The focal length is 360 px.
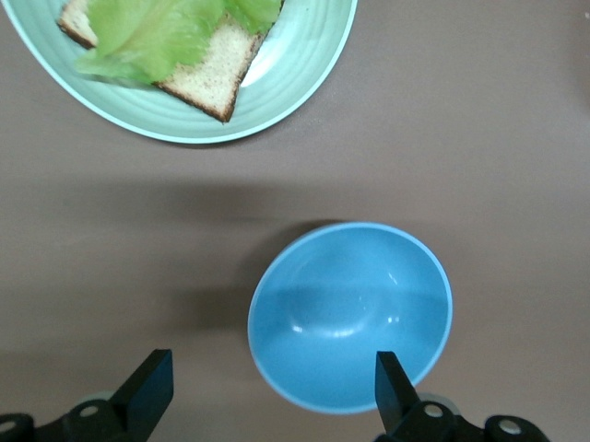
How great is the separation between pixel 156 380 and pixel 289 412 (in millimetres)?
200

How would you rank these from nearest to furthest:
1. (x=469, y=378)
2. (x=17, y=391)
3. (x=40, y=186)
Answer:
(x=40, y=186)
(x=17, y=391)
(x=469, y=378)

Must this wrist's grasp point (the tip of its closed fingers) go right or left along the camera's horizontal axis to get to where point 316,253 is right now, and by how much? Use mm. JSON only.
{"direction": "right", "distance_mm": 24}

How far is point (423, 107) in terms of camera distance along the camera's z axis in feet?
0.848

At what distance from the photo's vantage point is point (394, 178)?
267mm

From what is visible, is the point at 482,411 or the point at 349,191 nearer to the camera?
the point at 349,191

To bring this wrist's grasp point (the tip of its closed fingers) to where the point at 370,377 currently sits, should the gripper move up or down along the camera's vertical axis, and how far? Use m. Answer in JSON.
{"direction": "down", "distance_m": 0.049}

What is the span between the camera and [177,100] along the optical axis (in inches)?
8.97

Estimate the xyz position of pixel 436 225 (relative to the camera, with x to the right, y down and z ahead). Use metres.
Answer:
(0.109, 0.000, 0.280)

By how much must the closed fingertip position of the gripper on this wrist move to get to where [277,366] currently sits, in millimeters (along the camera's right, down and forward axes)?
(-4, 33, 75)

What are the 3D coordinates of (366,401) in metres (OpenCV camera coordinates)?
(0.048, 0.122, 0.247)

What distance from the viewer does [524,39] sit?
257 millimetres

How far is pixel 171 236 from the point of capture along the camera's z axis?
254mm

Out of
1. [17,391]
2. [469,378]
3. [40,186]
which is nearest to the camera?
[40,186]

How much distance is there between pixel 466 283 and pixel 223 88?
0.788ft

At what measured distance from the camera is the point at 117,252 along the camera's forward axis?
25.2cm

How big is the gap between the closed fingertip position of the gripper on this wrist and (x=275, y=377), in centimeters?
7.9

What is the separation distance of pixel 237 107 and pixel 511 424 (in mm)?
215

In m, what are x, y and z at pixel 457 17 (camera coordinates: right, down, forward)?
(0.112, -0.145, 0.248)

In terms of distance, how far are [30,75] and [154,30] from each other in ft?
0.302

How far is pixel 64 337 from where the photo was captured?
26.0 centimetres

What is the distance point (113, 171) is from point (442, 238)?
0.815 feet

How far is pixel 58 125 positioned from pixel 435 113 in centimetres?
25.8

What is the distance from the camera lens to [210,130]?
0.740 ft

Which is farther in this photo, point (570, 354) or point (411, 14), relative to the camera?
point (570, 354)

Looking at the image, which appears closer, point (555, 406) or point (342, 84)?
point (342, 84)

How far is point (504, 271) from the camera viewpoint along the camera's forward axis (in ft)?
0.977
